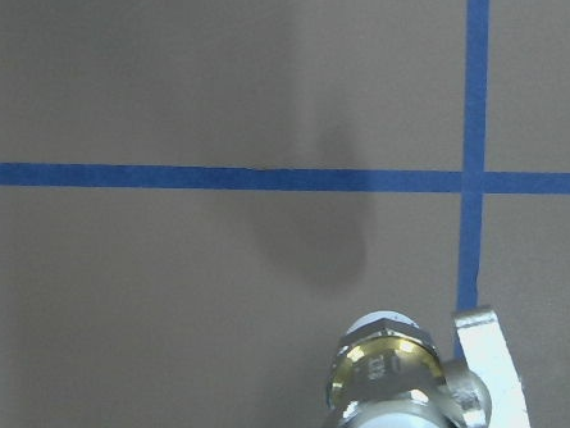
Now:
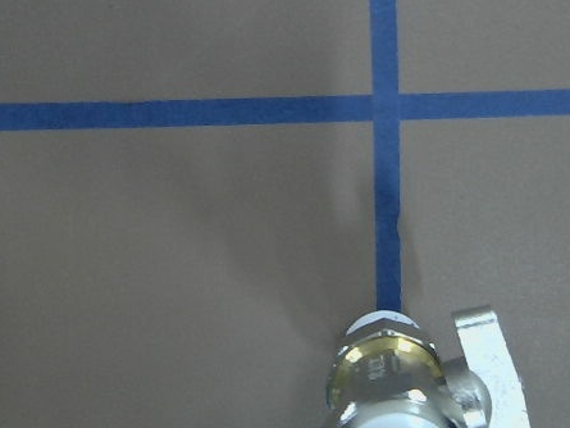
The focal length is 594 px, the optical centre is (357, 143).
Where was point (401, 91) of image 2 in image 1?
[486, 170]
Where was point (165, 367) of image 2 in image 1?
[273, 391]
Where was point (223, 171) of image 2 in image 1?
[335, 228]
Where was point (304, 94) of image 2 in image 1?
[405, 168]
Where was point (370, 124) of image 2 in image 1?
[459, 195]
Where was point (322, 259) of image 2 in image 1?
[411, 306]
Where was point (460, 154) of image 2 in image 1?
[531, 223]
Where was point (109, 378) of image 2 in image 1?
[225, 399]
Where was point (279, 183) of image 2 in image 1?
[380, 241]
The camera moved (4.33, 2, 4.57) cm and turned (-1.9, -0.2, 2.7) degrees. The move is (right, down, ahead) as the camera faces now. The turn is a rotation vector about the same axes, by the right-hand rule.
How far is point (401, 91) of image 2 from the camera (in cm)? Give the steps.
In image 1: (486, 170)
Lens distortion: small
With the camera's turn undone = (486, 170) rotated by (1.9, 0.2, -2.7) degrees = (489, 144)
Shift in x = 489 − 401 = 88 px
Pixels from centre = 489 − 357 = 132 px
Depth = (focal length × move right − pixels from centre × move ahead) ÷ shift = (594 × 4.33 − 132 × 4.57) ÷ 88 = (2572.02 − 603.24) ÷ 88 = 1968.78 ÷ 88 = 22.4 cm
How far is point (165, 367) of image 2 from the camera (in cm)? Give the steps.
In image 1: (273, 391)
Lens distortion: small
With the camera's turn undone = (273, 391) rotated by (1.9, 0.2, -2.7) degrees = (287, 372)
Shift in x = 287 − 165 = 122 px
Pixels from centre = 287 − 357 = -70 px
Depth = (focal length × move right − pixels from centre × move ahead) ÷ shift = (594 × 4.33 − (-70) × 4.57) ÷ 122 = (2572.02 − (-319.9)) ÷ 122 = 2891.92 ÷ 122 = 23.7 cm
